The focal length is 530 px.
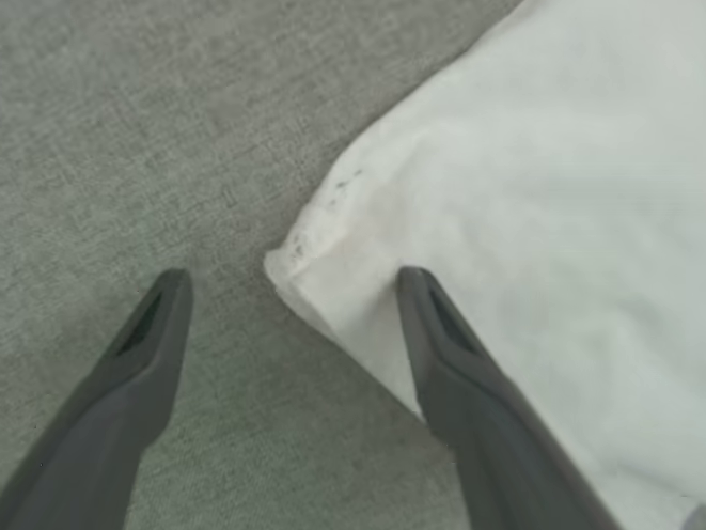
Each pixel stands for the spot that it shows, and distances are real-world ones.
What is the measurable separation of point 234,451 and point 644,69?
0.394ft

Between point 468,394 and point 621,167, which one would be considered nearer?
point 468,394

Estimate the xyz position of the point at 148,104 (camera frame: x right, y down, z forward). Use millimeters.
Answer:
(-43, -35, 105)

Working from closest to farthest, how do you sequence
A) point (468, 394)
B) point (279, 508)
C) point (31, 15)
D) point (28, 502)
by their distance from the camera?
point (28, 502) → point (468, 394) → point (31, 15) → point (279, 508)

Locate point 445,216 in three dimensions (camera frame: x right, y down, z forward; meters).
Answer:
(0.019, -0.010, 0.110)

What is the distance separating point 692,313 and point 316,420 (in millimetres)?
82

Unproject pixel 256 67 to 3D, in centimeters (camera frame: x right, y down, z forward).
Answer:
(-2.0, -4.1, 10.6)

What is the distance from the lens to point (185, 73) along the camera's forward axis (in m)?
0.10

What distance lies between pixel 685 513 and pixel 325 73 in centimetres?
12.8

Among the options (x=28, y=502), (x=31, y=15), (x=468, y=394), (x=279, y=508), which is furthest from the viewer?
(x=279, y=508)

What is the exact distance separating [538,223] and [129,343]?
0.08m

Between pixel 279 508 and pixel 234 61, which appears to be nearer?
pixel 234 61

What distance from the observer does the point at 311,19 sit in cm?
10.6

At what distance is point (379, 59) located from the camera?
0.11 m

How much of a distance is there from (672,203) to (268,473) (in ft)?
0.34

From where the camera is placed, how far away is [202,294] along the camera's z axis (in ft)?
0.37

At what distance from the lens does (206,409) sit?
119 millimetres

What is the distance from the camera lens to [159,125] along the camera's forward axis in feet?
0.35

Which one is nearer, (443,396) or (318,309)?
(443,396)

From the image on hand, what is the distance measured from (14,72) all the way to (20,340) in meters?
0.06

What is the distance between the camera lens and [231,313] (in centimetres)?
11.5

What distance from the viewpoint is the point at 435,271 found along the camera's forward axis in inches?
4.41

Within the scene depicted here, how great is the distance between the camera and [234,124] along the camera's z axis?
108mm
